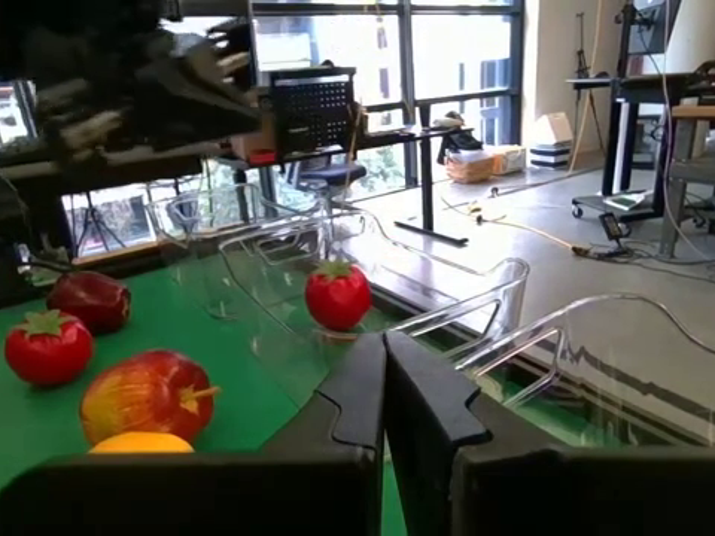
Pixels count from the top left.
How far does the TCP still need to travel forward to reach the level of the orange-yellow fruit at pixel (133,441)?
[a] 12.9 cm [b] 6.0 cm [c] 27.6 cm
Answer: [a] 12.9 cm
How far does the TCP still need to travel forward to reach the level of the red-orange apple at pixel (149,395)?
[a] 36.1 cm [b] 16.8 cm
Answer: [b] 16.8 cm
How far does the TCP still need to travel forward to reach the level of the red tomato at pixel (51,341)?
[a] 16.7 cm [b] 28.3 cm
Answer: [b] 28.3 cm
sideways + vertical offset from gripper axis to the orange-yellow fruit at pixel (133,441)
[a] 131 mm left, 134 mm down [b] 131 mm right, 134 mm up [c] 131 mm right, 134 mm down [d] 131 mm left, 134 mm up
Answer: [a] 131 mm left, 134 mm down
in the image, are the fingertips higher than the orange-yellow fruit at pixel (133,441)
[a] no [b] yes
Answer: [b] yes
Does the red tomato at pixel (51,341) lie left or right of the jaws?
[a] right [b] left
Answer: [b] left
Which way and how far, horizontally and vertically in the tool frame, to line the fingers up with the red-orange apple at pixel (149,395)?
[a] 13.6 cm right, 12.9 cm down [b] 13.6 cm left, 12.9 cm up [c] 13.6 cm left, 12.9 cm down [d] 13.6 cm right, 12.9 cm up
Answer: [c] 13.6 cm left, 12.9 cm down
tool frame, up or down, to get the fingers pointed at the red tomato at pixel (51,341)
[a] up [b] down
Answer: [b] down
